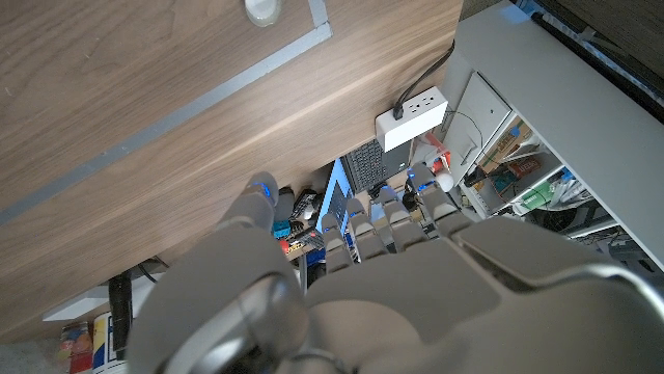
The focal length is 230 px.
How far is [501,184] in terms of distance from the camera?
1908 millimetres

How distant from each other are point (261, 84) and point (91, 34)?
0.548ft

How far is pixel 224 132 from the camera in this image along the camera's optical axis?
0.365m

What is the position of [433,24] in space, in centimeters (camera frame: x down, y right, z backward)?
(-24.8, 15.5, -35.6)

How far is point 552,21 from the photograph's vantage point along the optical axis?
4.339 ft

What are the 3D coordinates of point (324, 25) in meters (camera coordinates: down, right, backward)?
(-0.202, -0.011, -0.293)

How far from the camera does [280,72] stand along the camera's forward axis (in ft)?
1.053

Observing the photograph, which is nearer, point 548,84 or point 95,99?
point 95,99

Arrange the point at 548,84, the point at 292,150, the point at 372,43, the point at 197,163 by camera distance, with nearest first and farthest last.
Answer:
the point at 372,43 < the point at 197,163 < the point at 292,150 < the point at 548,84

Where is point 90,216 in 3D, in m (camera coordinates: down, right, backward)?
(0.029, -0.416, -0.395)

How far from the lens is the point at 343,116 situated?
1.459 ft

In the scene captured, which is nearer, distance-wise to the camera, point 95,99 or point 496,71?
point 95,99

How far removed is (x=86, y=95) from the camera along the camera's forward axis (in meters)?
0.254

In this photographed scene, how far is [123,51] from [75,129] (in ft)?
0.398

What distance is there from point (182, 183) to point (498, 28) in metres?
1.906

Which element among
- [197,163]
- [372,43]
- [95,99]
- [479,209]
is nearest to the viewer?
[95,99]

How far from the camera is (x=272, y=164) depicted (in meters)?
0.473

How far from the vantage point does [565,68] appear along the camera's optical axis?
4.089 ft

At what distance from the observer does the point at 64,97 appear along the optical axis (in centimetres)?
24.7

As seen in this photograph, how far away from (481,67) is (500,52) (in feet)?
0.494

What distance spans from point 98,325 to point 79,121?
965mm

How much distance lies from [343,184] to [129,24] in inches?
21.53

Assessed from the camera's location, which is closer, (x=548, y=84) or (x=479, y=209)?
(x=548, y=84)
